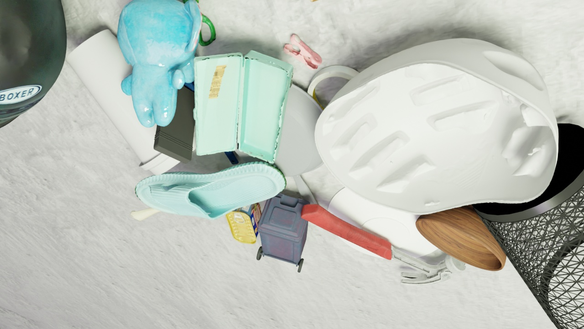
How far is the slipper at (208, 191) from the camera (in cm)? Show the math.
Edge pixels: (138, 197), (285, 178)
Physical size across the view ≈ 25.7 cm
Size in pixels = √((285 − 138)² + (197 − 178)²) = 148 px
Focal length ≈ 420 px
Depth = focal length × physical size ÷ size in pixels = 420 × 25.7 ÷ 148 = 72.9 cm
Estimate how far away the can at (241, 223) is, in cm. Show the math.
Edge pixels: (252, 204), (252, 243)
Physical size across the view ≈ 8.2 cm
Size in pixels = 243 − 204 = 39 px
Depth = focal length × physical size ÷ size in pixels = 420 × 8.2 ÷ 39 = 88.3 cm
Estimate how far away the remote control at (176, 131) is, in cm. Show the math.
Edge pixels: (183, 86), (175, 159)
Physical size across the view ≈ 11.2 cm
Size in pixels = √((183 − 175)² + (159 − 86)²) = 73 px
Depth = focal length × physical size ÷ size in pixels = 420 × 11.2 ÷ 73 = 64.4 cm
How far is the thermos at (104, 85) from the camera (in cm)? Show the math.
Edge pixels: (92, 35), (181, 161)
Physical size across the view ≈ 25.2 cm
Size in pixels = √((181 − 92)² + (161 − 35)²) = 154 px
Depth = focal length × physical size ÷ size in pixels = 420 × 25.2 ÷ 154 = 68.7 cm
